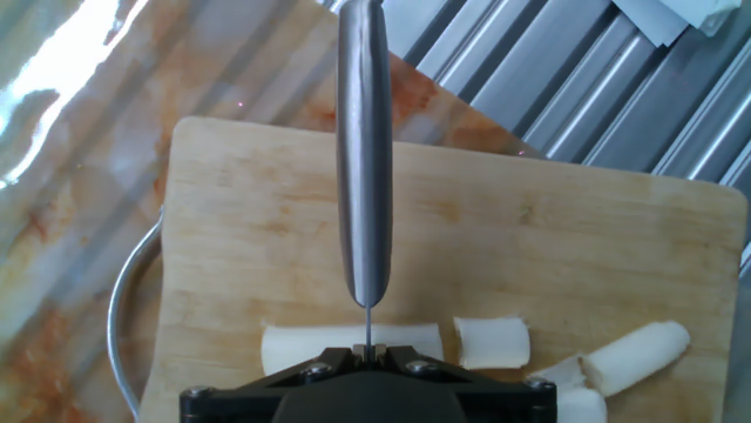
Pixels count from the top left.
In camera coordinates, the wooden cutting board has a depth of 30.7 cm.
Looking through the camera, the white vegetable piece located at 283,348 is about 28.3 cm away.
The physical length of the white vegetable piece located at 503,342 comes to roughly 3.7 cm.
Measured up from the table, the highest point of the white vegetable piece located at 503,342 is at 3.4 cm.
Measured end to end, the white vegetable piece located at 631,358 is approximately 6.1 cm.
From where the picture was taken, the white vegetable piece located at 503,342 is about 28.9 cm away.
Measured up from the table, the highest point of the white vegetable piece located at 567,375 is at 3.0 cm.
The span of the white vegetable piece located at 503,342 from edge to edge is 2.6 cm.
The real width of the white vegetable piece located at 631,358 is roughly 2.5 cm.
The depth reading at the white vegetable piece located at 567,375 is 29.7 cm.
